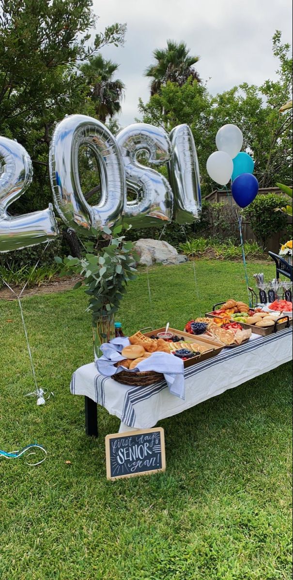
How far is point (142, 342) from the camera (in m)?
2.484
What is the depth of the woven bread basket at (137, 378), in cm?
218.4
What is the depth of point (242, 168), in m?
4.578
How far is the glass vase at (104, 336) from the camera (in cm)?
275.8
